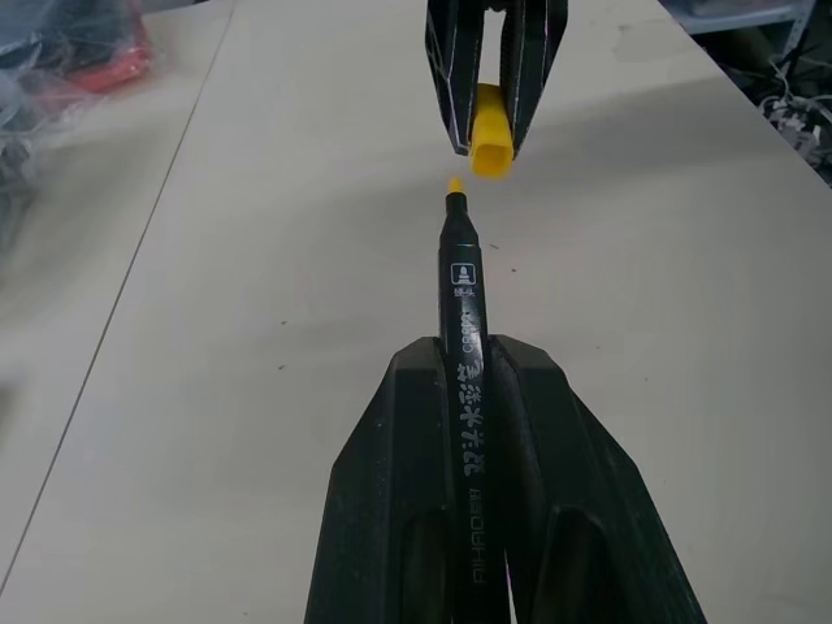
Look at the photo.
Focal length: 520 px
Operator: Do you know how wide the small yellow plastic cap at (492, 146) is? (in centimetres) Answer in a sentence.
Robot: Side to side, the width of the small yellow plastic cap at (492, 146) is about 1 centimetre.
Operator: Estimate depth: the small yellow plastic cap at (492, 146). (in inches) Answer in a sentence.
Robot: In camera coordinates, the small yellow plastic cap at (492, 146) has a depth of 5 inches.
